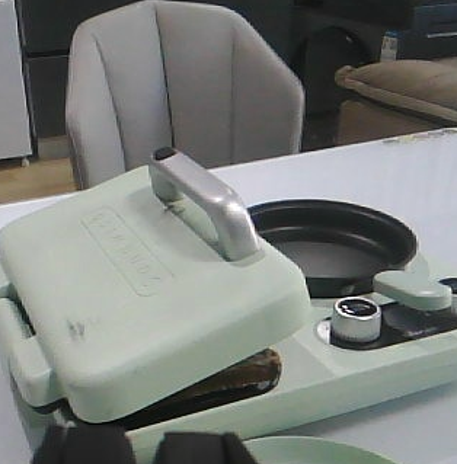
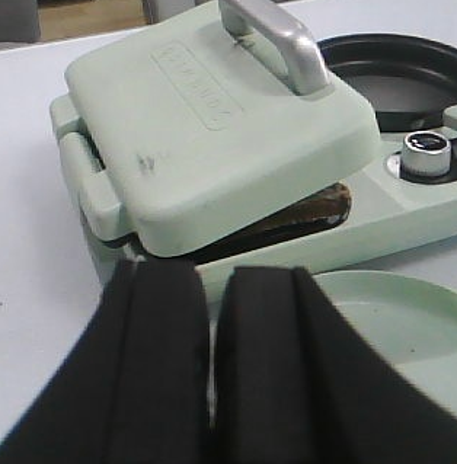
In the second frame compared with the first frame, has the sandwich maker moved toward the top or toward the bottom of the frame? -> toward the top
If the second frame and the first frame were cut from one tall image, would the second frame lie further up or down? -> down
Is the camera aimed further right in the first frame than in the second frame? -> yes
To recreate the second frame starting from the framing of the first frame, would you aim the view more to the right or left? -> left
